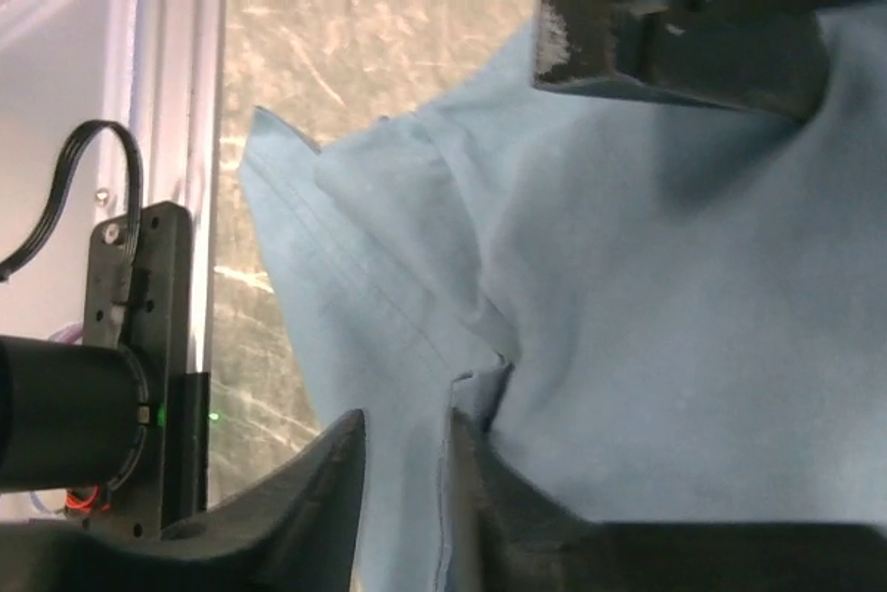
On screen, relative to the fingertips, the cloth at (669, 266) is higher.
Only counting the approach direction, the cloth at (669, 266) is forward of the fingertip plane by 4.1 centimeters.
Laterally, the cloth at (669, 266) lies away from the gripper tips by 7.3 centimeters right.
